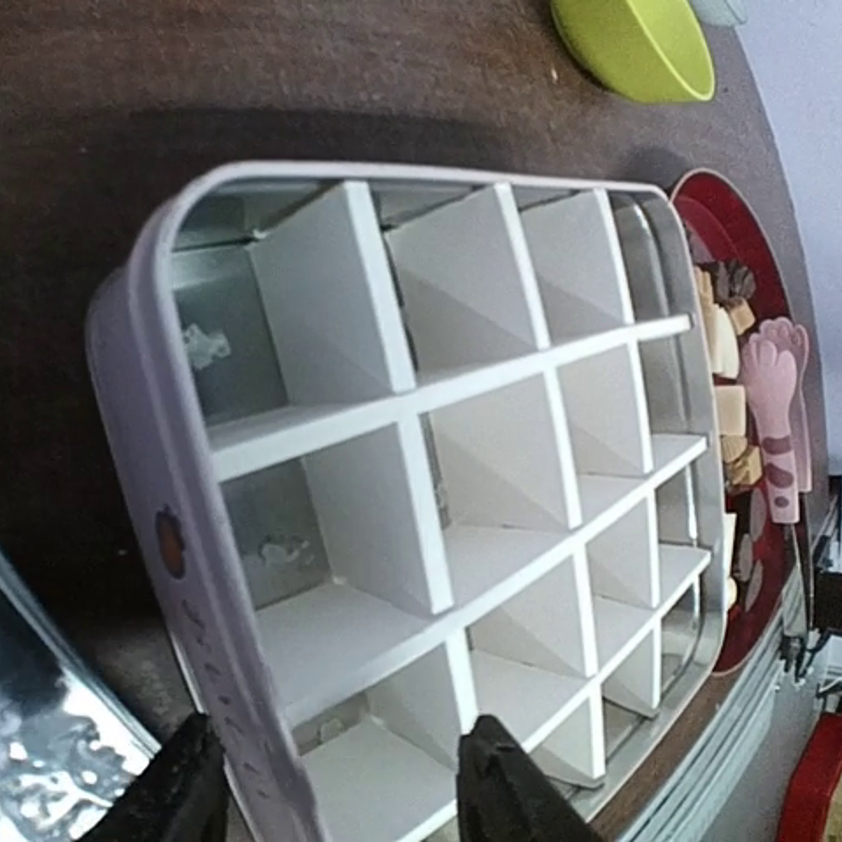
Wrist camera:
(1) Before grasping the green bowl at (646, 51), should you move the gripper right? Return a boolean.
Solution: true
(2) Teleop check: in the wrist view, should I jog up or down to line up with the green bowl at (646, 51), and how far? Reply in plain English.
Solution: About 161 millimetres up.
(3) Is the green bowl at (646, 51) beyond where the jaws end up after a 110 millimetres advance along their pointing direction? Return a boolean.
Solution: true
